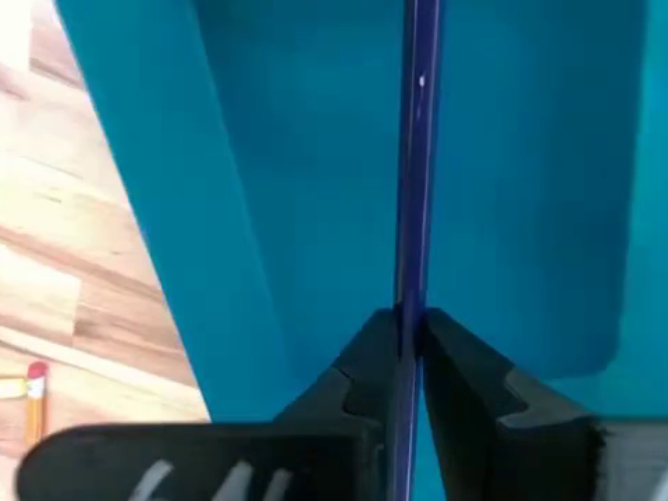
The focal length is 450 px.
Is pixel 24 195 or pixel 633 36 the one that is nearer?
pixel 633 36

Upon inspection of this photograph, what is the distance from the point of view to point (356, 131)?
18.5 cm

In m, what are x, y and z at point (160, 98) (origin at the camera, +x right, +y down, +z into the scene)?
(-0.054, -0.048, 0.145)

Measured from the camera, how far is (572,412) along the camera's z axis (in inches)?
2.31

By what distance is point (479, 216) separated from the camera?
195 millimetres

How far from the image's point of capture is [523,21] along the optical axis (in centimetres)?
16.4

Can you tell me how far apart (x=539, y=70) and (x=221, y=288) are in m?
0.150

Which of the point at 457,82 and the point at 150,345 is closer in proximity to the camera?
the point at 457,82

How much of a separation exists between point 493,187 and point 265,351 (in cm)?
12.7

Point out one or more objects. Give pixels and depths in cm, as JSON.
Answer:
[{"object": "thin dark blue stick", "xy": [419, 153], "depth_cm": 9.0}]

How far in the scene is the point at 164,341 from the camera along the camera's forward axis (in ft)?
0.783

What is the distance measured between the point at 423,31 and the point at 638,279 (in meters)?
0.176

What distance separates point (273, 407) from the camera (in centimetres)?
21.7

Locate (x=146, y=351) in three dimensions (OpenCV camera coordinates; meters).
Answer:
(-0.097, 0.052, 0.242)

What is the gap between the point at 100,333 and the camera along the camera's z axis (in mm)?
240

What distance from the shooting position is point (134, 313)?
23.3cm

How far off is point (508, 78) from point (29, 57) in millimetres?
190

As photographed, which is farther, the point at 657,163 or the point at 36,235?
the point at 36,235
